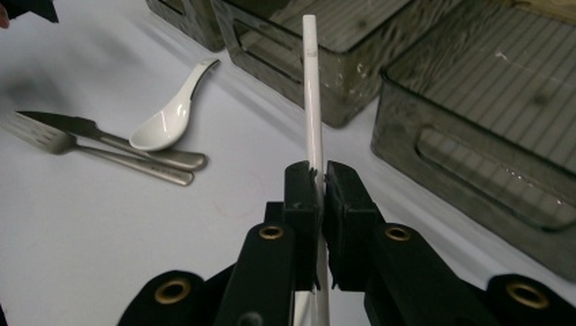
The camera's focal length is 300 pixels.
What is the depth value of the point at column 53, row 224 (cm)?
23.2
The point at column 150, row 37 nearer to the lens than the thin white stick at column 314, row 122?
no
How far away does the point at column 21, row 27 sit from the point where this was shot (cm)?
40.4
